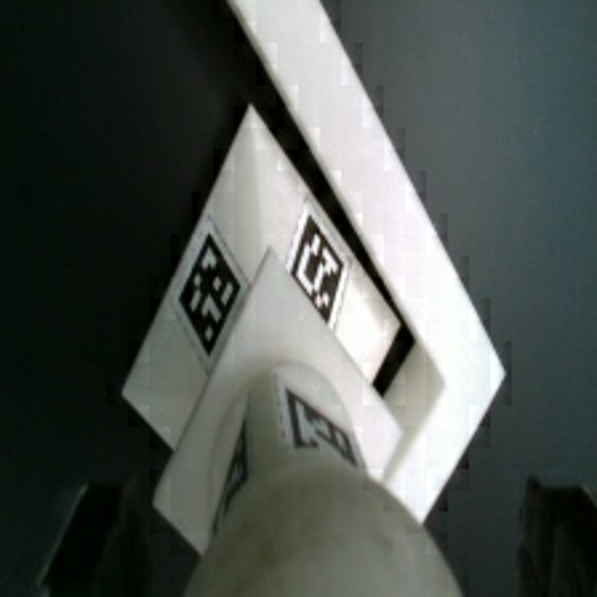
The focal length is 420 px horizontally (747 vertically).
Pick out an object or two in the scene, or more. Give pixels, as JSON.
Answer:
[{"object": "bulb", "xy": [289, 494]}]

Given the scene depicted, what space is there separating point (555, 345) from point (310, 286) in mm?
133

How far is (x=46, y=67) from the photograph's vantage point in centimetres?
15.9

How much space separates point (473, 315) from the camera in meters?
0.17

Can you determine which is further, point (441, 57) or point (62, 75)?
point (441, 57)

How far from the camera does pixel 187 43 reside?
0.17 meters

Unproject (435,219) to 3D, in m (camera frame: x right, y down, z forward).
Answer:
(0.061, -0.019, 0.194)

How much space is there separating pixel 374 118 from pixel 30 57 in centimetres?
12.9

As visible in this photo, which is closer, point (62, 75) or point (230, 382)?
point (230, 382)

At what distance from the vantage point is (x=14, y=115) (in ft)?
0.52

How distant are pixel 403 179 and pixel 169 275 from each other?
98 mm

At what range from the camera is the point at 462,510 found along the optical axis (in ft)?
0.71

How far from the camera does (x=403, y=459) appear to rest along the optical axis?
0.18 meters

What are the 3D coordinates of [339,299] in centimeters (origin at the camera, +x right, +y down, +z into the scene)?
(1.5, 0.1, 17.5)

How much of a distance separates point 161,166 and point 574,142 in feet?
0.62

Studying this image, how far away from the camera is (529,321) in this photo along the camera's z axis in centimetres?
21.0

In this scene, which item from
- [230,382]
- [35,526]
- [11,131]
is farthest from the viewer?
[35,526]

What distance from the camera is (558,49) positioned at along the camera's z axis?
193mm
